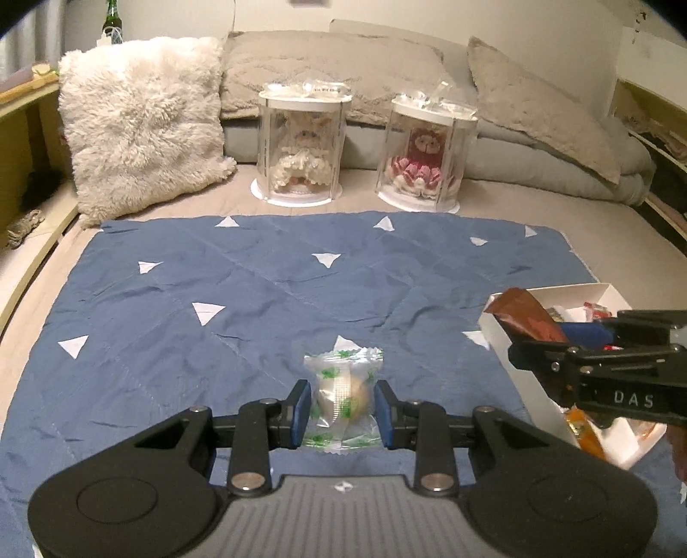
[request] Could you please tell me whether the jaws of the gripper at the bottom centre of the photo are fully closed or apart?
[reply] Apart, partly open
[request] What's the camera's distance to the blue quilted cloth near (258, 292)?
[reply] 39.6 cm
[request] Depth reading at the fluffy white pillow near (142, 120)?
[reply] 40.3 cm
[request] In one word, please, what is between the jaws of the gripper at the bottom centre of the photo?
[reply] Packet
[request] The point at (335, 364): less than 30 cm from camera? Reply YES or NO.
[reply] YES
[request] Relative to the camera, is the brown packet near (526, 316) nearer than the point at (494, 235)? Reply YES or NO.
[reply] YES
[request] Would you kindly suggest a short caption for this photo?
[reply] Two grippers at work over a bed
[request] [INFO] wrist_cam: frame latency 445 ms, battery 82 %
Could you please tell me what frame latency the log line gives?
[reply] The log line gives a frame latency of 445 ms.
